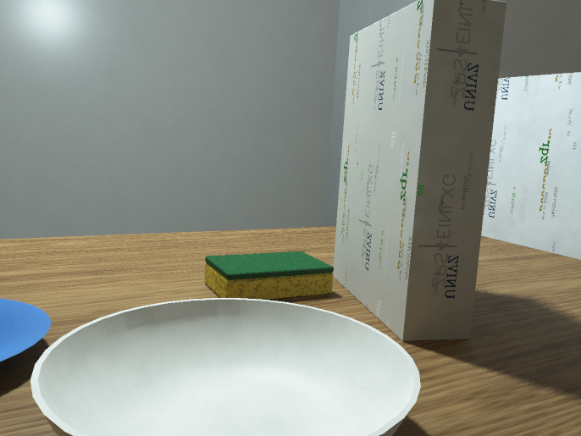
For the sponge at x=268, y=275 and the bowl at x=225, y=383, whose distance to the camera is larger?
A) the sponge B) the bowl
A) the sponge
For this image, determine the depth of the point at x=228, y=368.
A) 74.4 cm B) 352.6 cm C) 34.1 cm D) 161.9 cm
C) 34.1 cm
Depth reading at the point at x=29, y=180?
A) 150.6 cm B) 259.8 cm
B) 259.8 cm
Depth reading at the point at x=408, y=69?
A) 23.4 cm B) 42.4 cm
B) 42.4 cm
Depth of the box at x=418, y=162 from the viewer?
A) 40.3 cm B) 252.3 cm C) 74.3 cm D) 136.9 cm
A) 40.3 cm
